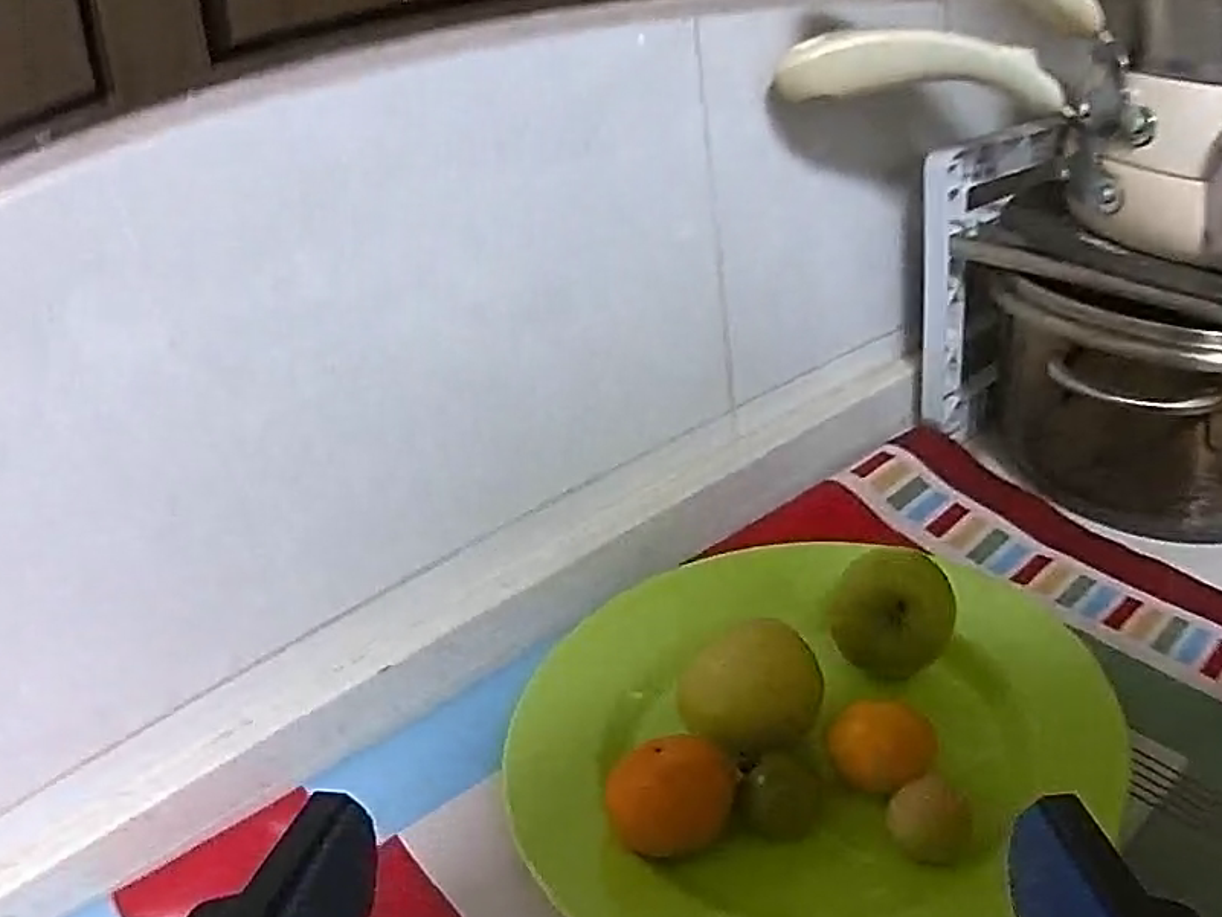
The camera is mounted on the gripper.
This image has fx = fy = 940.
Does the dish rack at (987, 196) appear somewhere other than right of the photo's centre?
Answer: No
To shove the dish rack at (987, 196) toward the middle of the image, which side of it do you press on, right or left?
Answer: Right
